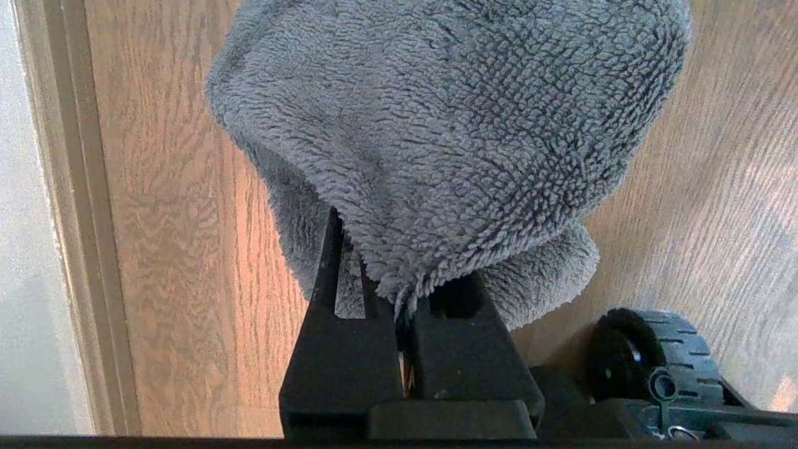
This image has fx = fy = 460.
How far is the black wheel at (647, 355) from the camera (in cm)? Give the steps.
Real size ≈ 13.1 cm
Edges: (588, 354), (712, 358)
Size in pixels = sqrt((712 - 588)^2 + (358 - 354)^2) = 124 px
Depth = focal length * real size / size in pixels = 460 * 13.1 / 124 = 48.6 cm
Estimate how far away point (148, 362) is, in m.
0.61
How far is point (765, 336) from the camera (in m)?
0.58
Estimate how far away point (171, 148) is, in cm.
48.1
